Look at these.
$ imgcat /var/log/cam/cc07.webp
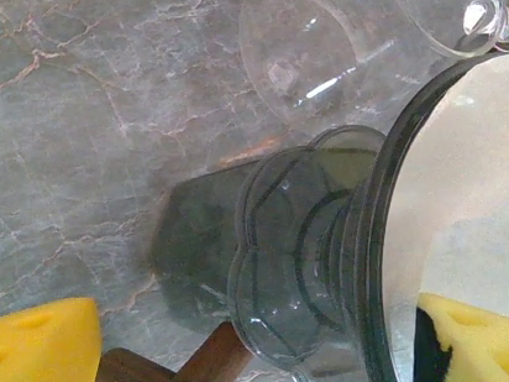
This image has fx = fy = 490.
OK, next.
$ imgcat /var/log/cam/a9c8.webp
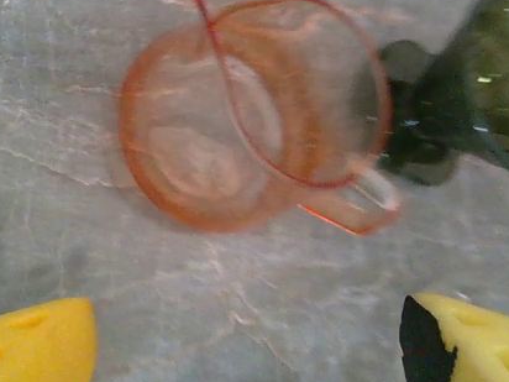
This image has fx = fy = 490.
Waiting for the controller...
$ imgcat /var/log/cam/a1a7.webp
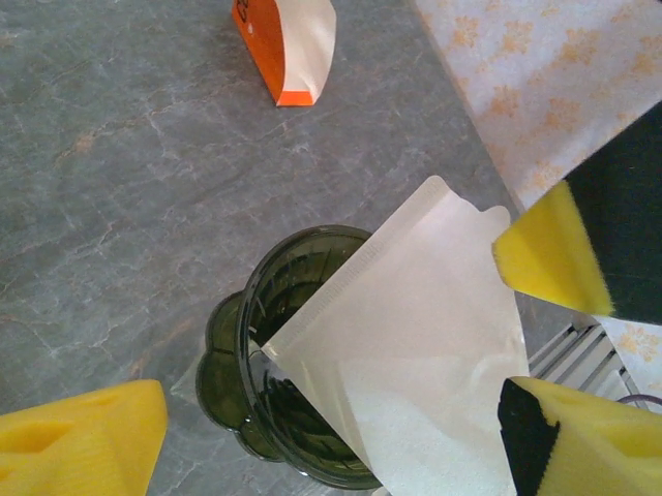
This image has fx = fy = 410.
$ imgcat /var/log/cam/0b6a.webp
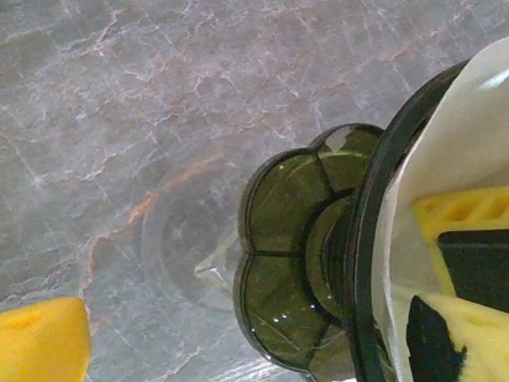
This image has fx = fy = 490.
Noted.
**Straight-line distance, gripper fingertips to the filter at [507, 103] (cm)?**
Approximately 7.5 cm

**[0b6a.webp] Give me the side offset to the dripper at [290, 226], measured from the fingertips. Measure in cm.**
1.5 cm to the right

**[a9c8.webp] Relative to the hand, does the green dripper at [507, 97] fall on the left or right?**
Right

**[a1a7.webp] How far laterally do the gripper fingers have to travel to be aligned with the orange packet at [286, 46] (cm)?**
4.5 cm to the left

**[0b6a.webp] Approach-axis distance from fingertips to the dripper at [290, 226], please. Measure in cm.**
Approximately 6.6 cm

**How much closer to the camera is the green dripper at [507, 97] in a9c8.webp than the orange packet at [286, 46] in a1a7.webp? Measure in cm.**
9.1 cm

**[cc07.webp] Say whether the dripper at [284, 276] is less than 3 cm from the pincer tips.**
No

